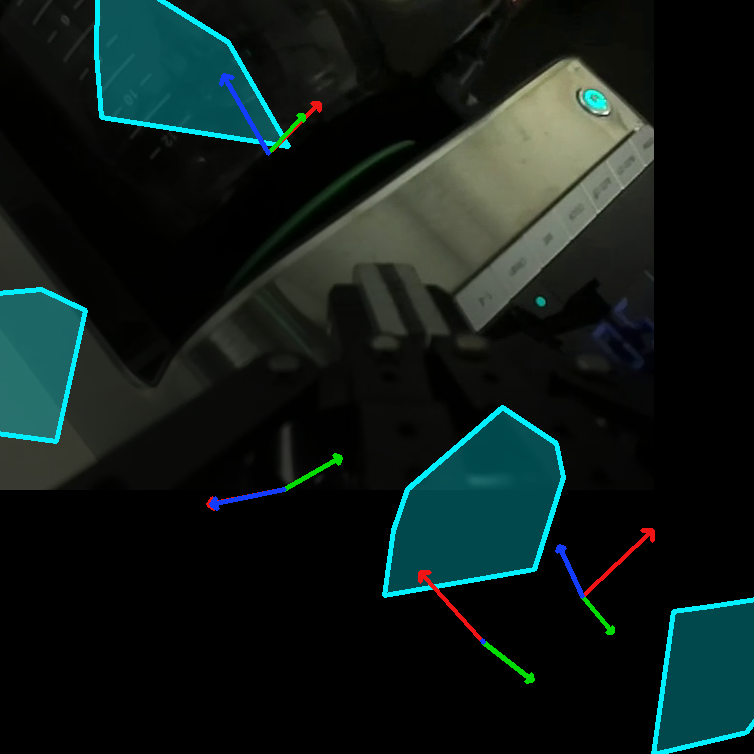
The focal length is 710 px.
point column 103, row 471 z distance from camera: 9.4 cm
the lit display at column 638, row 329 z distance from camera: 20.2 cm
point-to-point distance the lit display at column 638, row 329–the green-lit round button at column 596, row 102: 8.5 cm
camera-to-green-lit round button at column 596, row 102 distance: 24.8 cm
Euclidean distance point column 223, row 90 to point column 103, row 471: 16.0 cm
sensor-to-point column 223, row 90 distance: 23.2 cm
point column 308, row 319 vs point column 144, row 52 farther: point column 144, row 52
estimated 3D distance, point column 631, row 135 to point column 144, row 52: 16.2 cm
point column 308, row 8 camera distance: 25.6 cm
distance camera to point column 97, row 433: 27.5 cm
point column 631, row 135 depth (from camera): 24.4 cm
